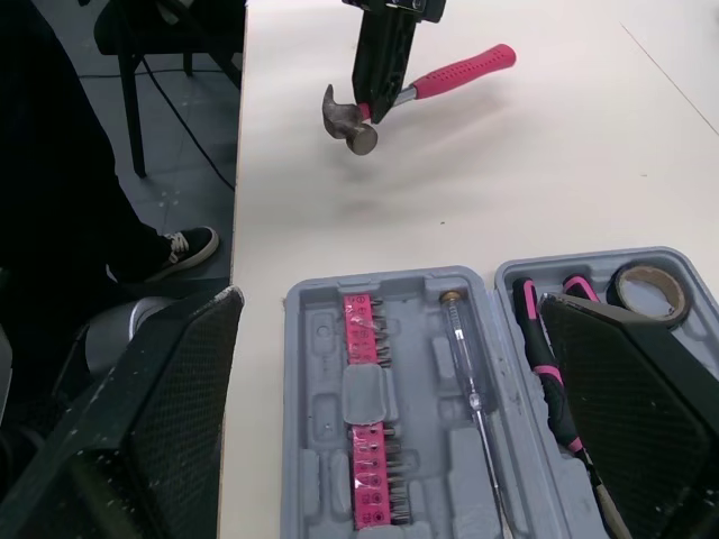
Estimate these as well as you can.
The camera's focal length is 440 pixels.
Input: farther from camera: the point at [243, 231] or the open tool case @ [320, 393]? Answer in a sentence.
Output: Of the pair the point at [243, 231] and the open tool case @ [320, 393], the one farther out is the point at [243, 231].
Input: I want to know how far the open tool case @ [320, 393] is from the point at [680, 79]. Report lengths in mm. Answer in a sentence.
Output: The open tool case @ [320, 393] and the point at [680, 79] are 427 mm apart.
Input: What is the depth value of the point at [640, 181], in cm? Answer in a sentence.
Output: The estimated depth of the point at [640, 181] from the camera is 32.7 cm.
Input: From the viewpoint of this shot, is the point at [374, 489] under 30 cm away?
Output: Yes.
